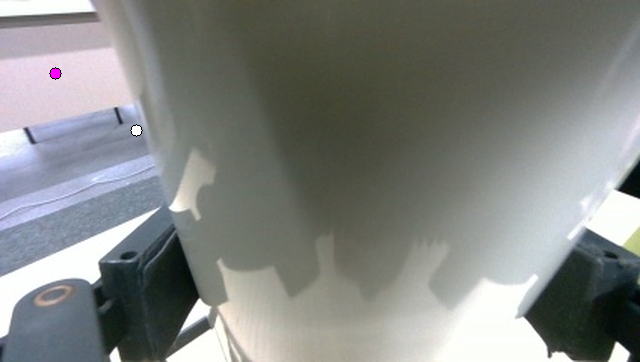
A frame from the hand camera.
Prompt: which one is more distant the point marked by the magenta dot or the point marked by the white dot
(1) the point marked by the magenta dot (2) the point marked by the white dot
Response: 2

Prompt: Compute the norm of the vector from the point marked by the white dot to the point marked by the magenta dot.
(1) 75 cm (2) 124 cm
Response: 1

